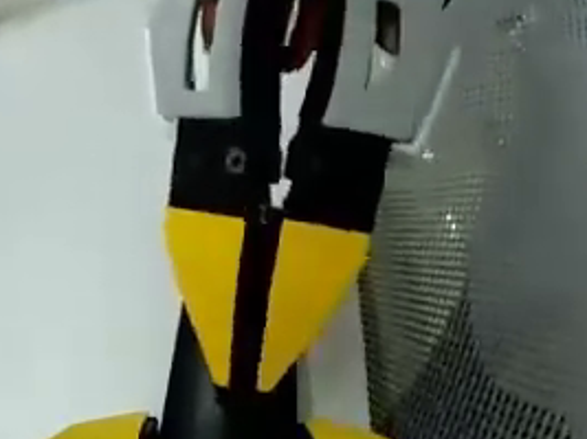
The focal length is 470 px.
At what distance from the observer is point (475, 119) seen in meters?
0.206

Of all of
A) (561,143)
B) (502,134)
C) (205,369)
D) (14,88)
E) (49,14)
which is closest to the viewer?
(205,369)

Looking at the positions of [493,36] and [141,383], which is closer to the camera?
[141,383]

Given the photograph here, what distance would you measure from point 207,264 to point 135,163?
15.1 cm

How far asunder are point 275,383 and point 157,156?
17.1 cm

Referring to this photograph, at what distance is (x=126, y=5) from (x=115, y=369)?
580mm

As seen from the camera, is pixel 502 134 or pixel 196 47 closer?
pixel 196 47

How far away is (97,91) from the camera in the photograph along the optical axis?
318 millimetres

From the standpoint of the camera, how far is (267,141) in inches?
4.58

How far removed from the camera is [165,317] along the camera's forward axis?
0.164 metres

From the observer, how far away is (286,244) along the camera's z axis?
0.112m

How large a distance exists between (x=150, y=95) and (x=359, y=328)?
0.235 meters

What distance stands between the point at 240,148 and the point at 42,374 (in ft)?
0.339

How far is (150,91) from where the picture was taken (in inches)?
12.76

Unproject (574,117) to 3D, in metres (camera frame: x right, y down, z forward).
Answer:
(0.112, -0.037, 0.155)

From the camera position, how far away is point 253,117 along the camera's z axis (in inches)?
4.49

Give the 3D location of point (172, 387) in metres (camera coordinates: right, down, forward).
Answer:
(-0.034, 0.050, 0.127)

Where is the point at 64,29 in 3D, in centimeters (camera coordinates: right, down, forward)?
(-26.1, -22.0, 45.9)

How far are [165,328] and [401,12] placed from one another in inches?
5.06

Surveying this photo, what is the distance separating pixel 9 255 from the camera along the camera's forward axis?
17.6 cm

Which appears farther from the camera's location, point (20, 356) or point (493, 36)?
point (493, 36)

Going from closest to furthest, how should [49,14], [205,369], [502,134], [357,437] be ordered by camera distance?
[357,437], [205,369], [502,134], [49,14]

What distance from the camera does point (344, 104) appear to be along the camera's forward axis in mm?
107
